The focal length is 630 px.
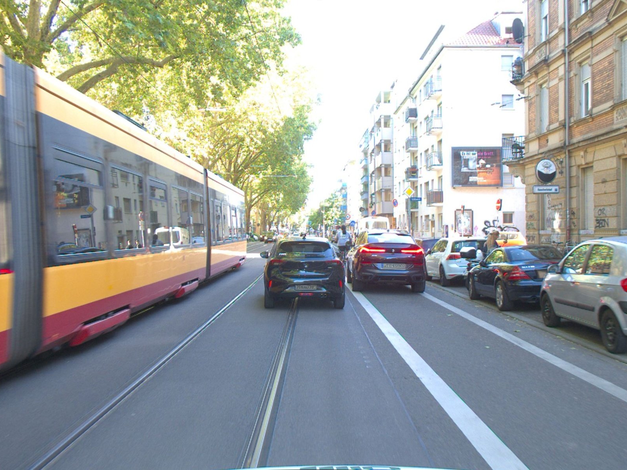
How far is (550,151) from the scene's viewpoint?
25977 mm

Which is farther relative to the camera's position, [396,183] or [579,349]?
[396,183]

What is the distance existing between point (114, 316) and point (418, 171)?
5137cm

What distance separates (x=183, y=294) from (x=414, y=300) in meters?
5.43

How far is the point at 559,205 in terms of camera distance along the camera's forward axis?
25.7 m

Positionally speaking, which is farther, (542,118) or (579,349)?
(542,118)

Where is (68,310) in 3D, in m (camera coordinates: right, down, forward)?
(-2.83, 0.83, 7.35)

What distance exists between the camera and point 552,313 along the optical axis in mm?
10963

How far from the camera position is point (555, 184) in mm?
25181

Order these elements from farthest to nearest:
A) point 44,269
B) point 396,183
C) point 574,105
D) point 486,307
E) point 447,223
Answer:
point 396,183 > point 447,223 > point 574,105 > point 486,307 > point 44,269

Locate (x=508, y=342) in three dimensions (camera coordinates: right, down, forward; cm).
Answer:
(293, 153, 949)

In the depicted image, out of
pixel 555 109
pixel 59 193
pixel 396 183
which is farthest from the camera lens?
pixel 396 183

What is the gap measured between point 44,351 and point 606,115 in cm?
2055

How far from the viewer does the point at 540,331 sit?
10.6 metres

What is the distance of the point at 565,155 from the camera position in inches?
988

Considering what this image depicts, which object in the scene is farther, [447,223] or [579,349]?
[447,223]

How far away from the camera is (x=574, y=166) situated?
80.8 ft

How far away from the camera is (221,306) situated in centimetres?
1364

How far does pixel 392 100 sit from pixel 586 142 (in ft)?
175

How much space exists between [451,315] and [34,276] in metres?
8.20

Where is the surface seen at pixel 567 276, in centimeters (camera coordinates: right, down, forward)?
(414, 65, 1028)

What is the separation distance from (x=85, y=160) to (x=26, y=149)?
5.22 feet

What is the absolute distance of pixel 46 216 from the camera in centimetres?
694
